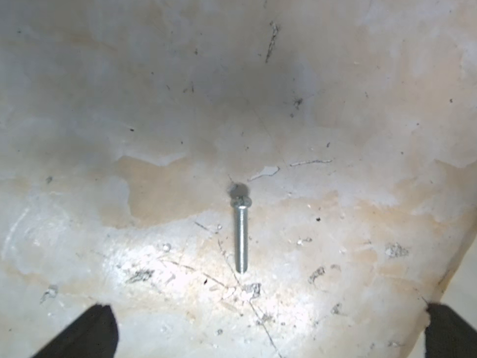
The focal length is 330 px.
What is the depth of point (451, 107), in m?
0.17
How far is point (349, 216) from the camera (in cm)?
16.2
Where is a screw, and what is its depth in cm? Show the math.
Location: (239, 202)
Edges: (241, 195), (241, 273)
Size in pixels = 273 − 195 = 78 px
Actual size ≈ 3.5 cm
Distance from the camera = focal length × actual size / size in pixels = 330 × 3.5 / 78 = 14.8 cm
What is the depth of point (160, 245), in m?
0.15
